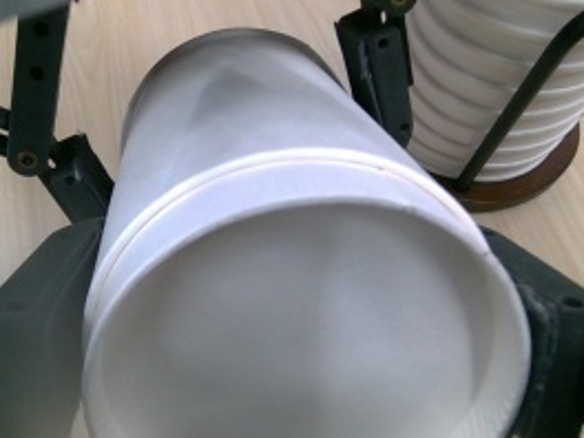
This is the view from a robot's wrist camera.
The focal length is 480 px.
Query: Taking depth into account, what's the distance between pixel (324, 321) and the cup at (290, 321)? Measure in cm. Return JSON.
Result: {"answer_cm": 0.5}
Query: What's the depth of the cup at (290, 321) in this frame? Measure in cm. Return JSON.
Result: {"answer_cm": 7.3}
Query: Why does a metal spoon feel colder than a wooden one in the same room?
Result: Metal conducts heat away from your hand faster than wood does.
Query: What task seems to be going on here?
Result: A gripper seems to be grasping or about to grasp a white cylindrical object.
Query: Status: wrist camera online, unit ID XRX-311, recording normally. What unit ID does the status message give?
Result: The unit ID is XRX-311.
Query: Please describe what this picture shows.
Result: A large, smooth white cylindrical object sits between dark jointed gripper parts over a light wood-grain surface, with a ribbed white object on a brown base at the upper right.
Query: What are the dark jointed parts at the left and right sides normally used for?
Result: They are normally used for grasping and holding objects.
Query: I'm checking: pixel (215, 313) further than 4 cm from the camera? Return JSON.
Result: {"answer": true}
Query: What depth does the camera see pixel (401, 275) at? Measure in cm. Return JSON.
Result: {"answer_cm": 7.2}
